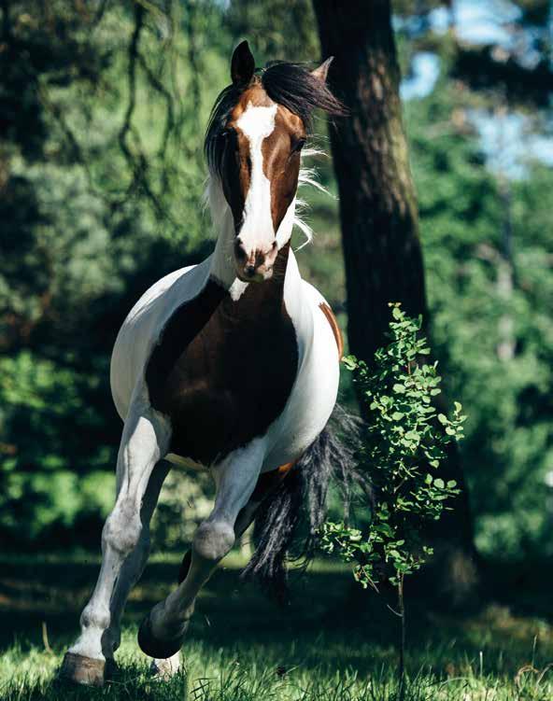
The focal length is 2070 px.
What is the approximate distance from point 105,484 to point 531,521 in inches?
290

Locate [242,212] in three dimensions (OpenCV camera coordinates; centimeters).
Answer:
(-13, -53, 785)

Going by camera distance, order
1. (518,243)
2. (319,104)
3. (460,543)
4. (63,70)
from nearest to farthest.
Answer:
(319,104)
(460,543)
(63,70)
(518,243)

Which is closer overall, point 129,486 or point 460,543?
point 129,486

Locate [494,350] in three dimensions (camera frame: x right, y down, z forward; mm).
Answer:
(5728, 0, 54250)

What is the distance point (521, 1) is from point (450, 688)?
142 feet

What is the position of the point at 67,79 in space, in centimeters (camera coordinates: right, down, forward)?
(-244, -317, 2414)

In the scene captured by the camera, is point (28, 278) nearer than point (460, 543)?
No

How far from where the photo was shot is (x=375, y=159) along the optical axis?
16219 mm

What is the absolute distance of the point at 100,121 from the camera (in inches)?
1426

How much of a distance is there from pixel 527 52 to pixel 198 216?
27.3m

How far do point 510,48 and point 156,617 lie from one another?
4808cm

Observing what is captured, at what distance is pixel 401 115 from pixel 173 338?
8202 mm

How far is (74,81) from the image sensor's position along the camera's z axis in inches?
975

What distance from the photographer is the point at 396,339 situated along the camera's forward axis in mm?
9023

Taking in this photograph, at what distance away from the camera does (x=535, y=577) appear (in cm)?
2656

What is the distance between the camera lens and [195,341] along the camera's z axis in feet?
28.5

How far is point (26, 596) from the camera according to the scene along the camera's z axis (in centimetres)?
2264

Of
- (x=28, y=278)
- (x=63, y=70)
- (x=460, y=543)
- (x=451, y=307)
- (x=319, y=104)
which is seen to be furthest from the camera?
(x=451, y=307)

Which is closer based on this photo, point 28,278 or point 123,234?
point 123,234

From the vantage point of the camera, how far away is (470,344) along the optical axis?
39.7 m

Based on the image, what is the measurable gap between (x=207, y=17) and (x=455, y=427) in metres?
13.5

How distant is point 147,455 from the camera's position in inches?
344
